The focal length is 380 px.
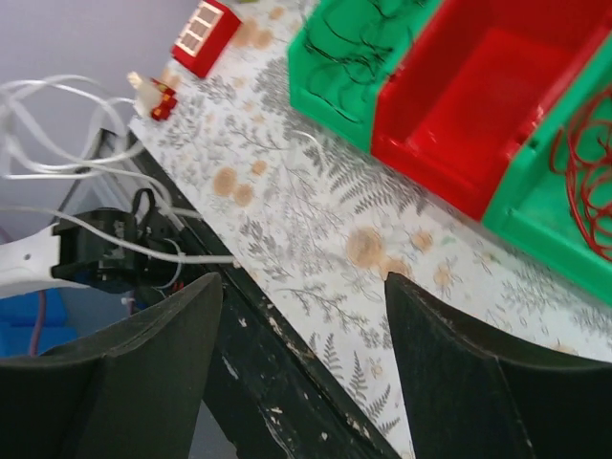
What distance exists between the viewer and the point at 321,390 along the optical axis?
0.38 m

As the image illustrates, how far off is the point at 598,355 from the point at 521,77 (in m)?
0.24

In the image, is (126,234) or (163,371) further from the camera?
(126,234)

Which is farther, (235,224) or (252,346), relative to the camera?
(235,224)

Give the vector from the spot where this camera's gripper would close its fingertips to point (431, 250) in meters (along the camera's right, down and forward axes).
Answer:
(0.116, -0.004, 0.195)

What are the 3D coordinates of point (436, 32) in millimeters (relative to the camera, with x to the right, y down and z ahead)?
(106, -164, 302)

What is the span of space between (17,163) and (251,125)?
42.1cm

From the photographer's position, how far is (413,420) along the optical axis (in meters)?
0.11

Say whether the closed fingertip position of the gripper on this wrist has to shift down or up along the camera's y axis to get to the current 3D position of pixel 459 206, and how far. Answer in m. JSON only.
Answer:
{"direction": "up", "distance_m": 0.042}

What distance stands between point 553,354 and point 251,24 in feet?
1.86

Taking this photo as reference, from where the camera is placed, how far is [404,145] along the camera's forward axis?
32.9cm

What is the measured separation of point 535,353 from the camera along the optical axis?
72 mm

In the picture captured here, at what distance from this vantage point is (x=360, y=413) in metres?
0.36

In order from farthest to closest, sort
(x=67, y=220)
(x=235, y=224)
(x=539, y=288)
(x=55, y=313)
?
(x=55, y=313)
(x=235, y=224)
(x=67, y=220)
(x=539, y=288)

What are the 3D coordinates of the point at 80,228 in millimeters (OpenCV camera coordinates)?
(-234, -6, 386)

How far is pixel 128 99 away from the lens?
0.64m

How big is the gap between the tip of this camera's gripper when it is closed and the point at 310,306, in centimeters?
25.1

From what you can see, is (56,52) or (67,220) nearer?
(67,220)

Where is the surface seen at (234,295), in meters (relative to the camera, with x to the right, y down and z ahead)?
(-0.086, 0.075, 0.453)

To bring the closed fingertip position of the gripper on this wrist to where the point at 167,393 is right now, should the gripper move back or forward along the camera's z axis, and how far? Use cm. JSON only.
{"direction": "back", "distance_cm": 5.9}

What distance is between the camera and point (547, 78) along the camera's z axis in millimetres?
321

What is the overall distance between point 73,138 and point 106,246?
1.182 feet

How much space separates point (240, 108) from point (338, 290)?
0.28 metres

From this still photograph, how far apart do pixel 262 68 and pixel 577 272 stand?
1.386 ft

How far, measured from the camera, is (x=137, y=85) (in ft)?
1.77

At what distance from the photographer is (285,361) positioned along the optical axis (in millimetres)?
401

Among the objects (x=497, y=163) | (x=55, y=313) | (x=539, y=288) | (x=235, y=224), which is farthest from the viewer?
(x=55, y=313)
